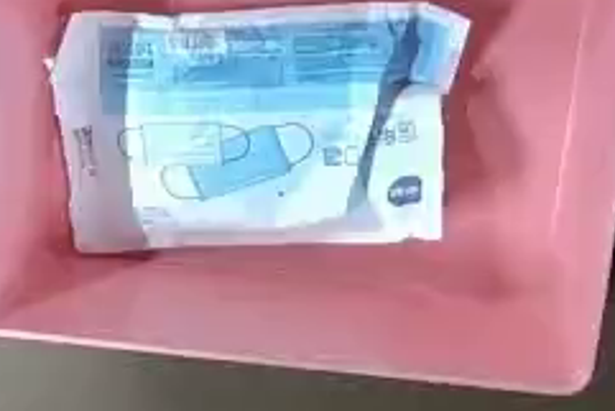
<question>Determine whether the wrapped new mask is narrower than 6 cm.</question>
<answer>no</answer>
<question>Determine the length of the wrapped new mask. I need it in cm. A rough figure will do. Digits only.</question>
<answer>22</answer>
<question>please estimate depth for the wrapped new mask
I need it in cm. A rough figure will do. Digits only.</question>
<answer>56</answer>
